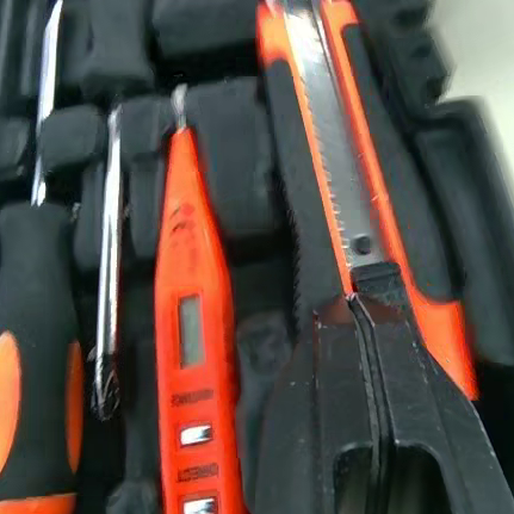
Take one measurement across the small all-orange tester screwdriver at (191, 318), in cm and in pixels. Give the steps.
True size ≈ 1.7 cm
Edge pixels: (155, 320), (233, 316)
Size in pixels = √((233 − 155)² + (320 − 316)²) = 78 px
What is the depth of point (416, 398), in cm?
6.3
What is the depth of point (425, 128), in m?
0.120
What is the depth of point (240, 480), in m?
0.094
